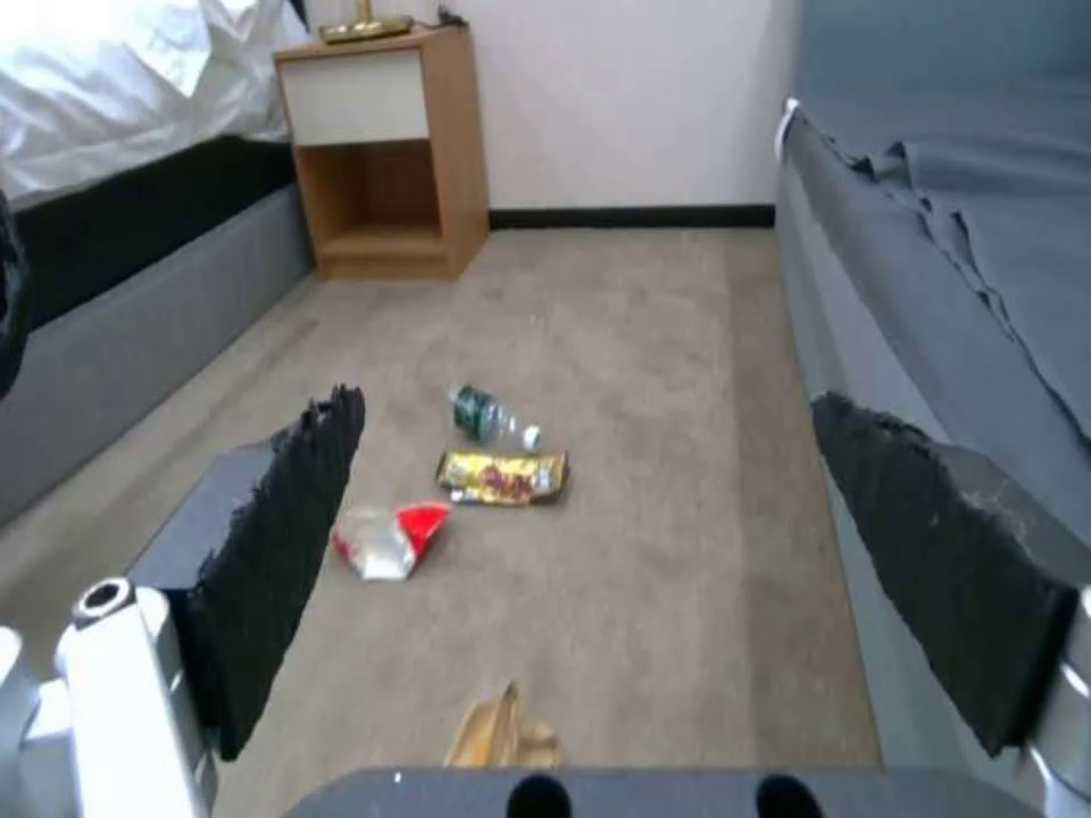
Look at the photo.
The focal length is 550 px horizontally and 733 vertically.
(1) Work out how long the gold snack wrapper is. (in meters) Roughly is fine.
Solution: 0.20
(2) How far apart, point to point, are the gold snack wrapper at (483,478) and the small bottle at (490,424)? (in meters) Roughly is fine.
Solution: 0.09
(3) Length of the small bottle? (in meters) Roughly is fine.
Solution: 0.16
